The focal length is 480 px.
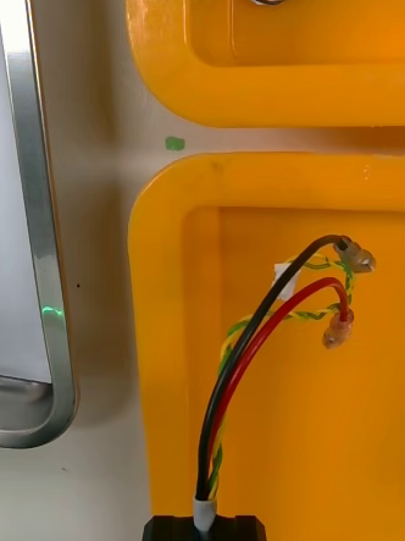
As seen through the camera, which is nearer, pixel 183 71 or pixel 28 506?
pixel 183 71

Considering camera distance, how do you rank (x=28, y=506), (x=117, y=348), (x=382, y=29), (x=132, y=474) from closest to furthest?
(x=382, y=29)
(x=117, y=348)
(x=132, y=474)
(x=28, y=506)

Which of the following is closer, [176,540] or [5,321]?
[176,540]

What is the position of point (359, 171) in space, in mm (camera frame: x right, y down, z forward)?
(42, -26, 130)

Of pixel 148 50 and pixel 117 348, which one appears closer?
pixel 148 50

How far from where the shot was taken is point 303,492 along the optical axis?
24.6 cm

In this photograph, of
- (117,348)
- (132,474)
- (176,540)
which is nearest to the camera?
(176,540)

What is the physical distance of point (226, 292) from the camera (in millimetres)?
218

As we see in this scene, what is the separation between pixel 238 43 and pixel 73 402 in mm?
164

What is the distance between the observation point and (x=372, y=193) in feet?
0.430

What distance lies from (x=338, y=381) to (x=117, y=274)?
0.115m

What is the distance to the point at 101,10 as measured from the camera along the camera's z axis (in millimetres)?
192

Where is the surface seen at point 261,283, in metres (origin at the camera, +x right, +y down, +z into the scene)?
(0.026, 0.006, 0.214)

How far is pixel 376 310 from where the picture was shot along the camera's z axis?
0.209 meters

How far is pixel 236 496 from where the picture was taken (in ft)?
0.836

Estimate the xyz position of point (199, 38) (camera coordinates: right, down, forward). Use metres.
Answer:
(-0.001, -0.062, 0.132)

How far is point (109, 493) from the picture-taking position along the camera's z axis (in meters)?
0.273

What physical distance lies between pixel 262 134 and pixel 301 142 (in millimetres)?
16

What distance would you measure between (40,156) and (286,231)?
0.333 ft

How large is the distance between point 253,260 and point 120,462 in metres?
0.140

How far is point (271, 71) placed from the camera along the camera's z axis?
12.6 cm

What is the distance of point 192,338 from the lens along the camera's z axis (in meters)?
0.162

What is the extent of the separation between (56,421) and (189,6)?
0.582 ft
